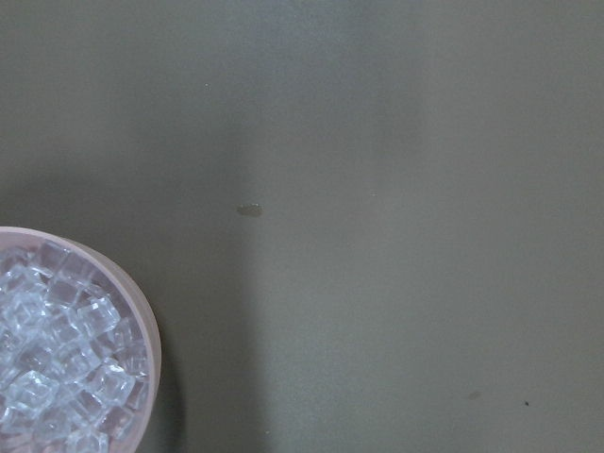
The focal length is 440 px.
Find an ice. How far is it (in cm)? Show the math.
Position in the image: (99, 316)
Edge pixels: (84, 324), (114, 307)
Size in pixels = sqrt((114 - 84)**2 + (324 - 307)**2) = 34 px
Physical size ~ 2.5 cm
Depth = focal length * physical size / size in pixels = 440 * 2.5 / 34 = 32.4 cm
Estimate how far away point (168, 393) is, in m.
0.387
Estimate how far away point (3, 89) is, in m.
0.382
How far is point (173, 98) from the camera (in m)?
0.382
